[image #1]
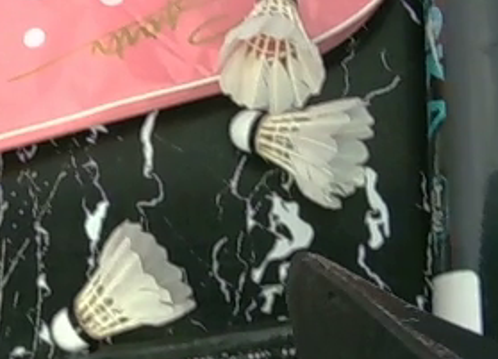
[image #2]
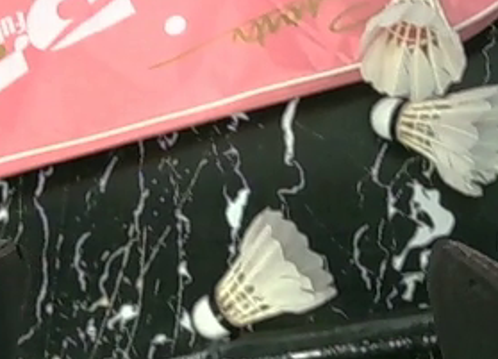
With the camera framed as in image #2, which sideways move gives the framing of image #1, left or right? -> right
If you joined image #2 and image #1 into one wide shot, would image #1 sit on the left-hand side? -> no
